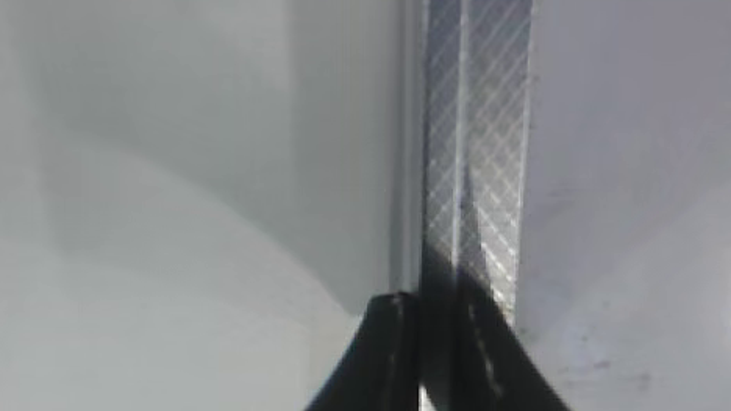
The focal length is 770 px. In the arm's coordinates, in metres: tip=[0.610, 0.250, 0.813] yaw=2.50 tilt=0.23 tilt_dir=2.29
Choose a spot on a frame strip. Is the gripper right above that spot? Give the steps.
Frame strip: pixel (489, 36)
Where the gripper would land: (424, 346)
Error right in the image ≈ 0.009 m
Error up in the image ≈ 0.052 m
Image right, in the arm's axes = (cos(yaw), sin(yaw)) = (cos(2.50), sin(2.50)) = (-0.801, 0.598)
Image up, in the arm's axes = (-sin(yaw), cos(yaw)) = (-0.598, -0.801)
Move = error right * image right + error up * image up = 0.009 * (-0.801, 0.598) + 0.052 * (-0.598, -0.801) = (-0.038, -0.036) m
Target = tip + move = (0.610, 0.250) + (-0.038, -0.036) = (0.572, 0.214) m
Length of the move = sqrt((-0.038)^2 + (-0.036)^2) = 0.052 m
Lined up (within 0.02 m)? 0.052 >= 0.02, so no
